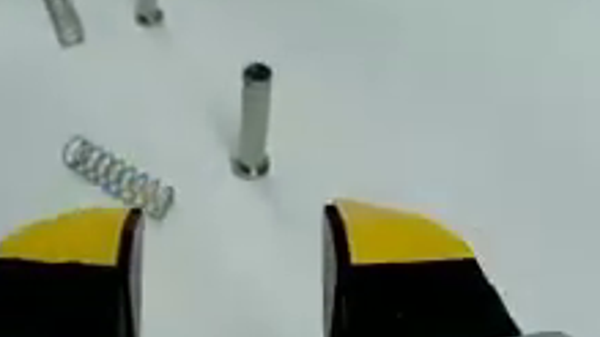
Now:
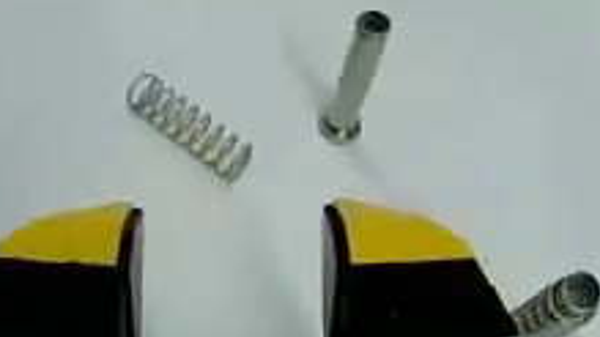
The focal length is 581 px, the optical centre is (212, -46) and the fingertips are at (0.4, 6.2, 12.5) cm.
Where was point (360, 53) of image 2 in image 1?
[252, 100]
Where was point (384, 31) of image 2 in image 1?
[268, 79]
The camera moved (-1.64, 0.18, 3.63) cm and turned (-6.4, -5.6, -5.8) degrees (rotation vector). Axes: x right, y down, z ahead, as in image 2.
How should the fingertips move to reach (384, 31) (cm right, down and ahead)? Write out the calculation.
In image 1: (268, 79)
Lens distortion: too large to triangulate
Depth by eye ≈ 17.5 cm
Right of the camera ≈ 5.4 cm
Down from the camera ≈ 2.4 cm
From the fingertips = (right, down, depth) − fingertips = (5.4, 2.4, 17.5) − (0.4, 6.2, 12.5) = (5.0, -3.8, 5.0) cm
Between the fingers? no
